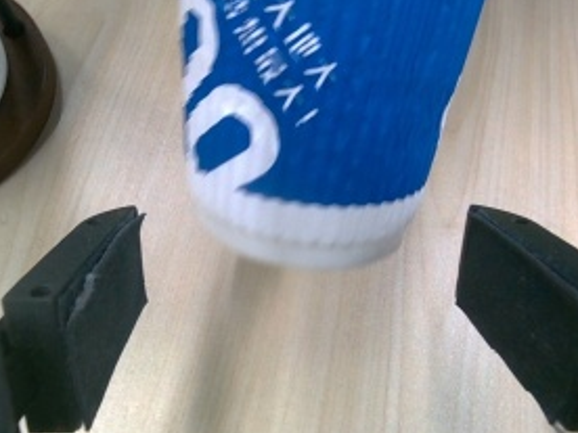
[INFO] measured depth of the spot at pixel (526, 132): 0.205 m
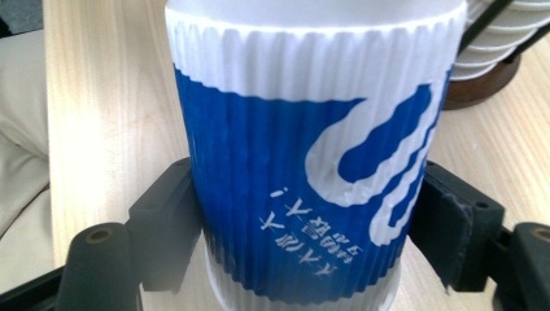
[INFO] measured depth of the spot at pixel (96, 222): 0.176 m
